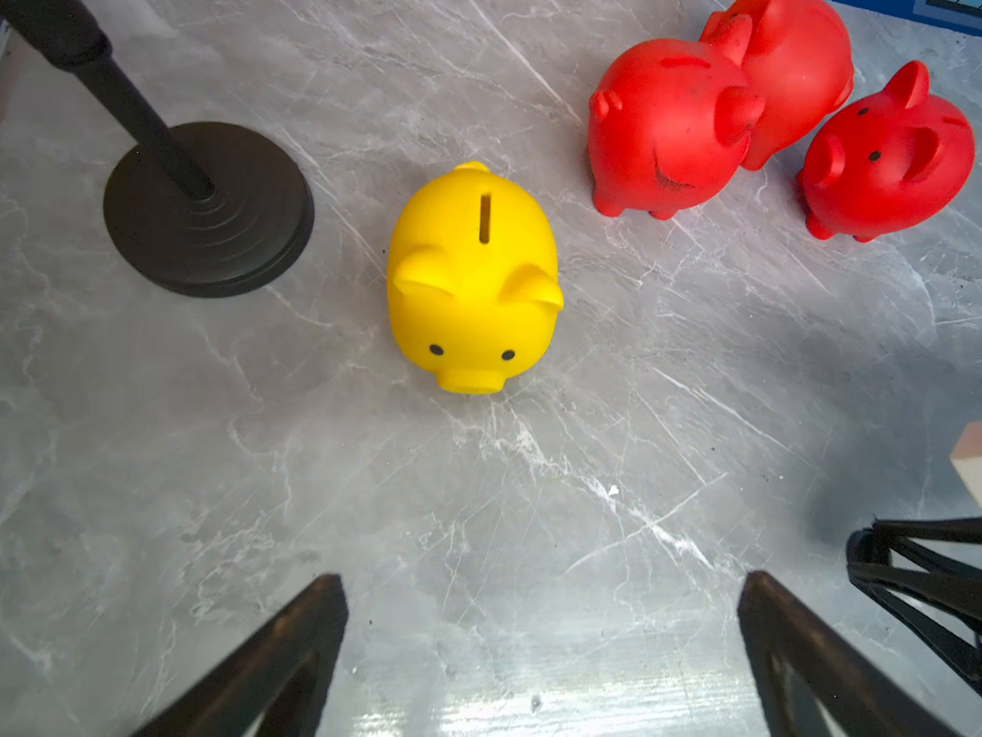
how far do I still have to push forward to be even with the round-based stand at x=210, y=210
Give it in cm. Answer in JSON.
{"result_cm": 20.5}
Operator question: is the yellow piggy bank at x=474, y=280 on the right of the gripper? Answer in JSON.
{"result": false}
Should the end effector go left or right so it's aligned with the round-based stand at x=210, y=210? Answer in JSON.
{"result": "left"}
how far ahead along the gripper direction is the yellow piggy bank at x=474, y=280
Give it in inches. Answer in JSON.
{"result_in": 5.0}
